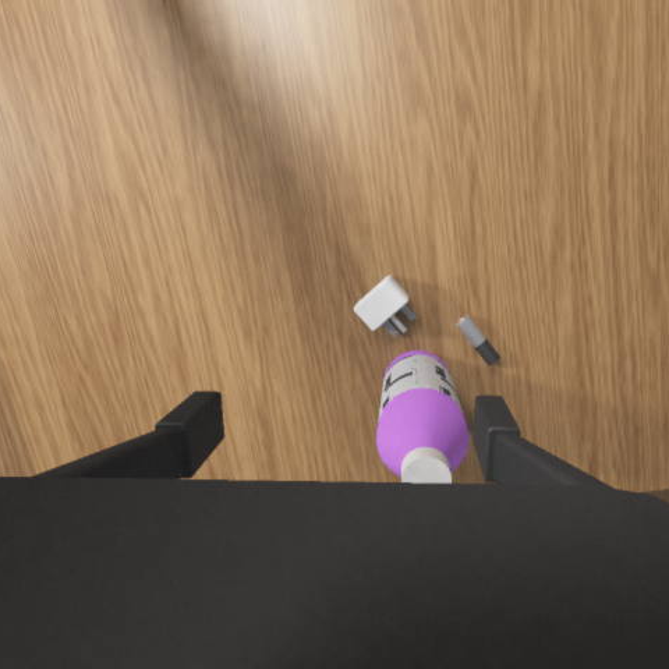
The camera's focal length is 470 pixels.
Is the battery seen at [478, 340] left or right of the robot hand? To grasp the battery seen at [478, 340], the jaws have to slide right.
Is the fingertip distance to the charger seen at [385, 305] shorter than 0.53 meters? yes
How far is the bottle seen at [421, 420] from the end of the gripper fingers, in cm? The bottle seen at [421, 420] lies roughly 16.7 centimeters from the fingertips.
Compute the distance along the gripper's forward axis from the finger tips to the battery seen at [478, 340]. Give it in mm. Looking down the gripper's axis, the fingertips are behind the battery seen at [478, 340] by 278 millimeters.
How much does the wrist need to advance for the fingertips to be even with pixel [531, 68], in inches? The remaining forward travel before the fingers are even with pixel [531, 68] is 11.7 inches.
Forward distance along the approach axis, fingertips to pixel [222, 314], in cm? In the gripper's forward direction, the gap from the tips to pixel [222, 314] measures 29.2 centimeters.
